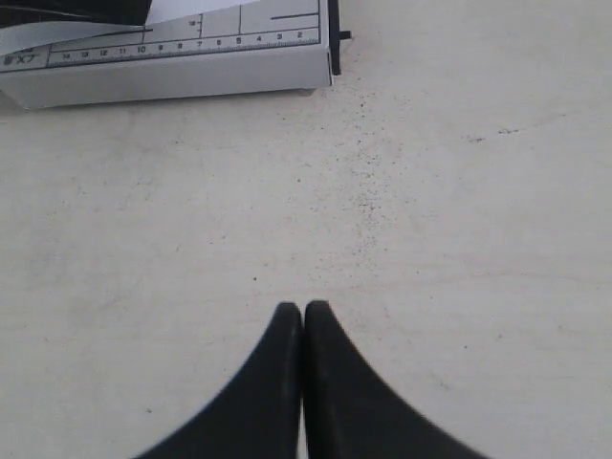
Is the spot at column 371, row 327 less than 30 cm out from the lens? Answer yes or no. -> yes
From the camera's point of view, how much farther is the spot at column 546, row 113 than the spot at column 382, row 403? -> about 15.6 cm
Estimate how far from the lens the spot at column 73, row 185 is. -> about 24.9 cm
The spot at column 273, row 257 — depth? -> about 22.2 cm
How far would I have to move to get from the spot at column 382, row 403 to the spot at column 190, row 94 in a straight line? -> about 21.1 cm
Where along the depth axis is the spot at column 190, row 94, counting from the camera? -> about 24.9 cm
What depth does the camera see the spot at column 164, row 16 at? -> about 23.5 cm
